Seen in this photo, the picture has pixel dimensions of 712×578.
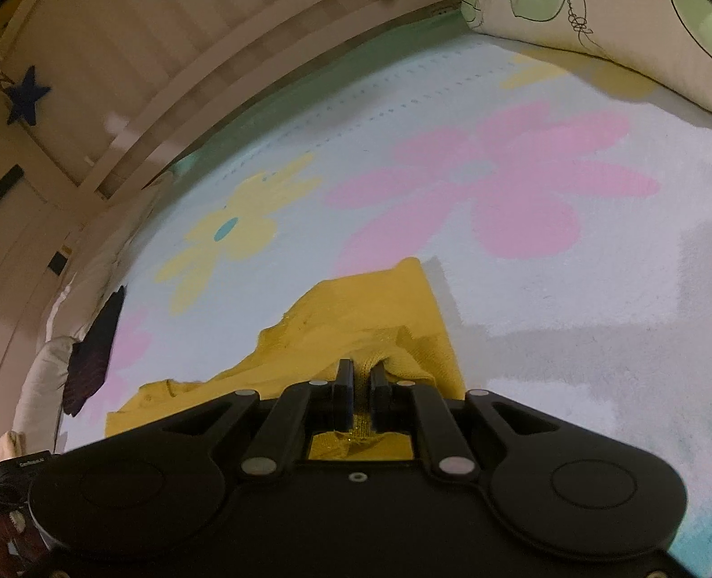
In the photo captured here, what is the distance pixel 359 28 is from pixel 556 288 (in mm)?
870

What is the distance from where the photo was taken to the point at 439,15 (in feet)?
2.07

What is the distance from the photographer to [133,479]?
45mm

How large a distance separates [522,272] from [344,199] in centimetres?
20.5

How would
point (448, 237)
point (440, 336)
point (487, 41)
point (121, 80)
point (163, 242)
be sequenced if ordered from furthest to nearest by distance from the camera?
point (121, 80) > point (163, 242) > point (487, 41) > point (448, 237) > point (440, 336)

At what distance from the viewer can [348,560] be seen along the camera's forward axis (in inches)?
1.41

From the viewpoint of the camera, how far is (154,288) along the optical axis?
508 millimetres

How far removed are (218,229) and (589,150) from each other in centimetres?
48.6

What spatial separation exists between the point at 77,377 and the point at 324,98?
757mm

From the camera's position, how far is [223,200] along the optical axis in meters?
0.55

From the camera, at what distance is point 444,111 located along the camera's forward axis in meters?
0.34

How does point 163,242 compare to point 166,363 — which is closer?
point 166,363

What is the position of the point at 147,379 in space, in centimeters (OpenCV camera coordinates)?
(-26.6, 11.4, 35.7)

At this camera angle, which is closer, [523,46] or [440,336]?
[440,336]

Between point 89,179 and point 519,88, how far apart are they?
133.9 centimetres

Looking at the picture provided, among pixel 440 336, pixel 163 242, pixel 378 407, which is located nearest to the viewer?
pixel 378 407

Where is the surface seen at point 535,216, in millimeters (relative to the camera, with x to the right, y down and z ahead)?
(122, -50, 203)

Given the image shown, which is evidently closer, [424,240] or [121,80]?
[424,240]

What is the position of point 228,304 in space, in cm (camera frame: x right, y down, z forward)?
(-13.8, 1.6, 34.5)

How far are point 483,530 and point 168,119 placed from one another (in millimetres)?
1196

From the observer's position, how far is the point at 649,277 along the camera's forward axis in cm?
13.5

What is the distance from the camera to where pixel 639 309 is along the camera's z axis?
5.16 inches

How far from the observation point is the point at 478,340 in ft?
0.59
